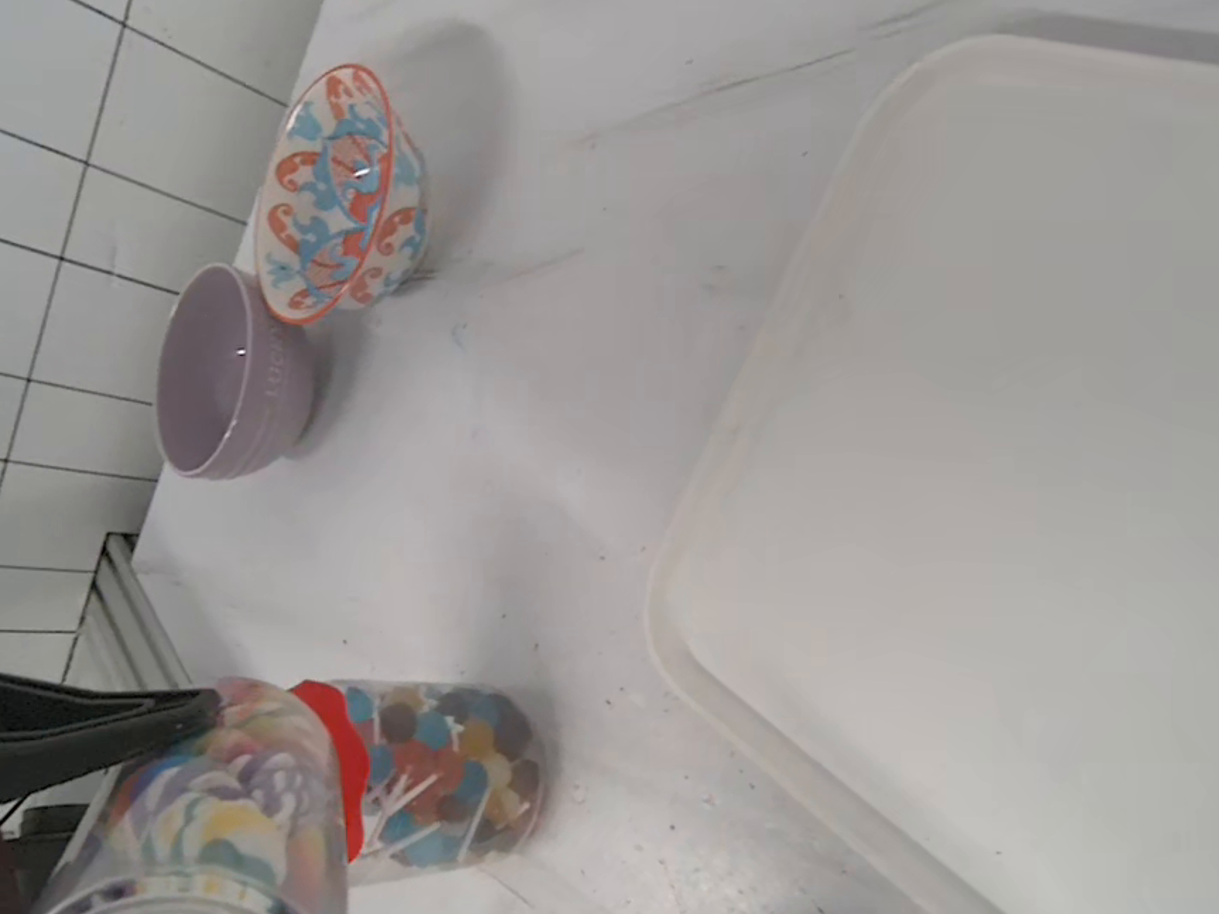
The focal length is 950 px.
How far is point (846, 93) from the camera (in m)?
0.335
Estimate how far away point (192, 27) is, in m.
0.607
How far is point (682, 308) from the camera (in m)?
0.379
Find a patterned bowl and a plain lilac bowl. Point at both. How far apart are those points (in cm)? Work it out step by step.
Patterned bowl: pixel (346, 178), depth: about 52.1 cm
Plain lilac bowl: pixel (252, 373), depth: about 50.0 cm
Difference across the image: about 11.4 cm
Depth difference = 52.1 - 50.0 = 2.1 cm
Distance = sqrt(difference across the image^2 + depth difference^2) = sqrt(11.4^2 + 2.1^2) = 11.6 cm
